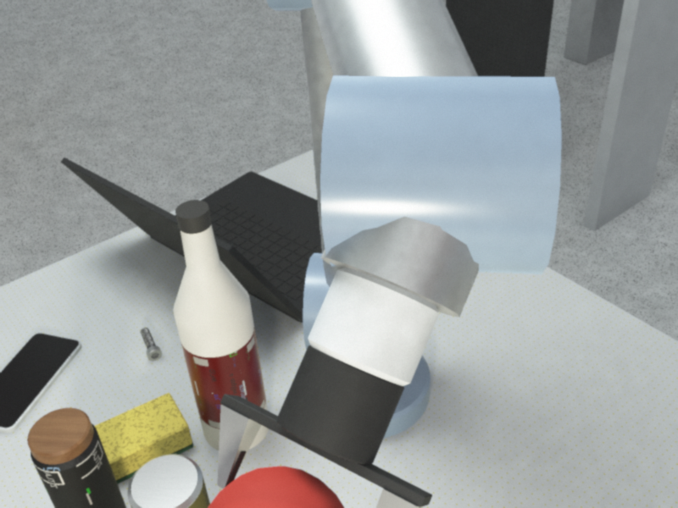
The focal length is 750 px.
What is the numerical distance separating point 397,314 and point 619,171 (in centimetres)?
184.7

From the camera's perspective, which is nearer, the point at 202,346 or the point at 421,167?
the point at 421,167

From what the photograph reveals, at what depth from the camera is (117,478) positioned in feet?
2.631

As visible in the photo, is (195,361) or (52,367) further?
(52,367)

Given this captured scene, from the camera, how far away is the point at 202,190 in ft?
7.921

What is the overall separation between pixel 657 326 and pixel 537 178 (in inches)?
63.72

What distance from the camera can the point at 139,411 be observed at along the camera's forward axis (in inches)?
32.95

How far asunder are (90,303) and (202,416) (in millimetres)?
327

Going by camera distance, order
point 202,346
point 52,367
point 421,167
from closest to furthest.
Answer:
1. point 421,167
2. point 202,346
3. point 52,367

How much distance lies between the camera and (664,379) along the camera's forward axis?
0.884 m

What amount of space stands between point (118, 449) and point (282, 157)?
1.843 m

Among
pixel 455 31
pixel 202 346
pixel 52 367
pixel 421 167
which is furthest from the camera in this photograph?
pixel 52 367

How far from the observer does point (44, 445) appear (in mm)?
666

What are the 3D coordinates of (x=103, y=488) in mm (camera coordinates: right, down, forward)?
(-223, 222, 711)

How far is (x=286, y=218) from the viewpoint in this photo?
1169 millimetres

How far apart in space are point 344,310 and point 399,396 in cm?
5.7

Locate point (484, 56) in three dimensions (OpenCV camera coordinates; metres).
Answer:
(0.393, -0.535, 2.031)

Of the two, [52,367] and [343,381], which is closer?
[343,381]

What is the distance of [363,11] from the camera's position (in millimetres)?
452

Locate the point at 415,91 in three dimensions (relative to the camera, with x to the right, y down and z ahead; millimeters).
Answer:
(40, -84, 389)

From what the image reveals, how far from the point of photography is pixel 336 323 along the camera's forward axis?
39.2cm

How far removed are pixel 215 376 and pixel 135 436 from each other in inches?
5.18

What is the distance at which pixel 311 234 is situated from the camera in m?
1.130
